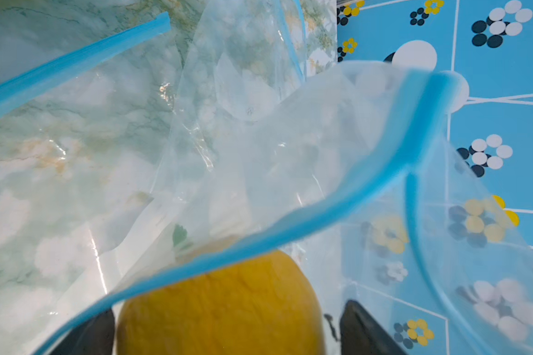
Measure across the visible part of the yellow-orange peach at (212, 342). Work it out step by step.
Physical size ≈ 5.9 cm
Edges: (116, 342), (324, 342)
Apparent size = 324 − 116 = 208 px
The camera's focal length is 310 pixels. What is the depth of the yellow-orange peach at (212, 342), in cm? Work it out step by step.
Depth = focal length × physical size / apparent size = 310 × 5.9 / 208 = 8.8 cm
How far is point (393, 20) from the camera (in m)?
0.639
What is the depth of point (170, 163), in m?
0.304
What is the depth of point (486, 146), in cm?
54.4
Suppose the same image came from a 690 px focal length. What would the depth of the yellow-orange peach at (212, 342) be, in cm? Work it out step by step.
Depth = focal length × physical size / apparent size = 690 × 5.9 / 208 = 19.6 cm
